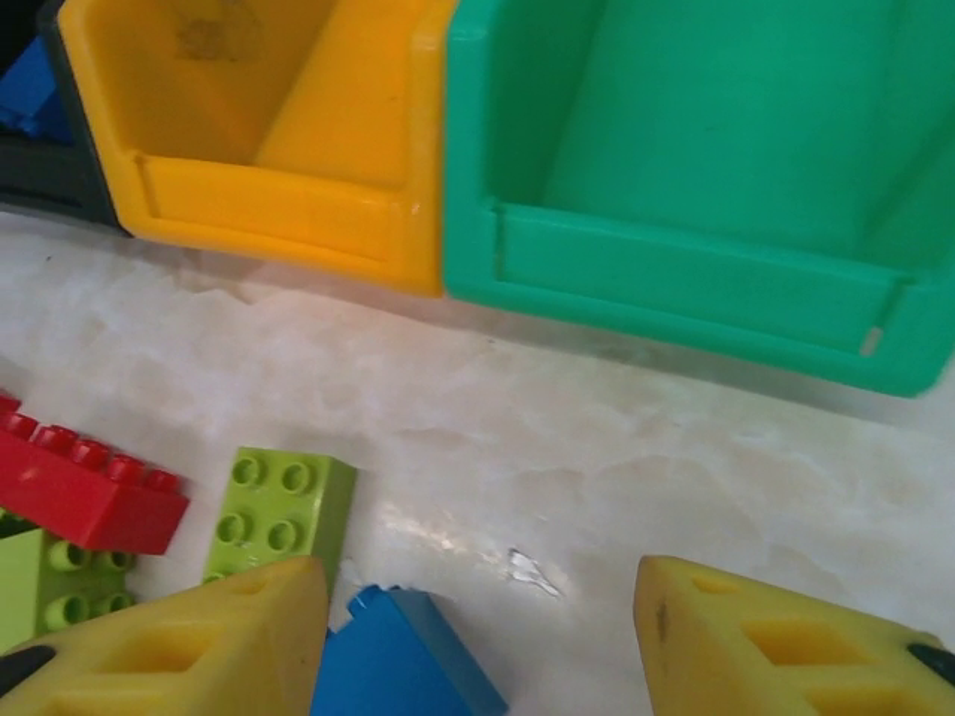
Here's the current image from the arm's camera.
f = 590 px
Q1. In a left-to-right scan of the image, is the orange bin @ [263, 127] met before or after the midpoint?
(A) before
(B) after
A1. A

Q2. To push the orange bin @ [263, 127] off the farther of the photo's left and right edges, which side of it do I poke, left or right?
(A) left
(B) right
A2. A

